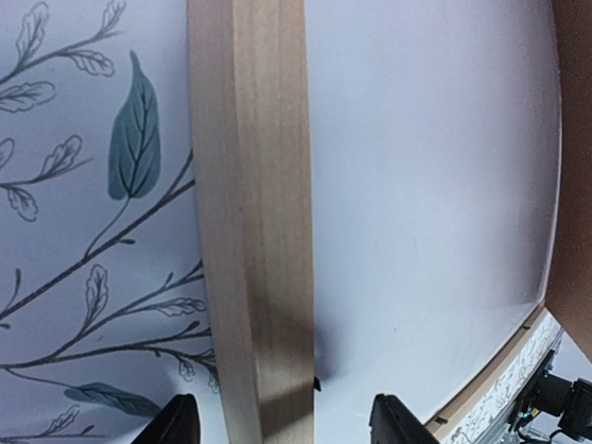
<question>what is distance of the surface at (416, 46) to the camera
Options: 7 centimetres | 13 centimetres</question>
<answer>13 centimetres</answer>
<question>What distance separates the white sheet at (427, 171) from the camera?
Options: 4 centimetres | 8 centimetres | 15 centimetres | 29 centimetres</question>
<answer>15 centimetres</answer>
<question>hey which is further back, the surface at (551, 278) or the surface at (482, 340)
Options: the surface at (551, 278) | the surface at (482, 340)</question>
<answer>the surface at (551, 278)</answer>
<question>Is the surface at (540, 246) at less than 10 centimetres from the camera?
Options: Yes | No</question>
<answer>No</answer>
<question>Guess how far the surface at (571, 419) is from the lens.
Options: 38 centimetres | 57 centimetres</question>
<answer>38 centimetres</answer>
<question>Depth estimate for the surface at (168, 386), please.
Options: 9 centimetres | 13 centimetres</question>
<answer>9 centimetres</answer>
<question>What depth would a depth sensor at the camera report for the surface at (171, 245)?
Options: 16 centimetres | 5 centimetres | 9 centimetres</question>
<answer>9 centimetres</answer>
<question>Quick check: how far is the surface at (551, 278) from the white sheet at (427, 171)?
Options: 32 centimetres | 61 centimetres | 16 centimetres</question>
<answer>32 centimetres</answer>
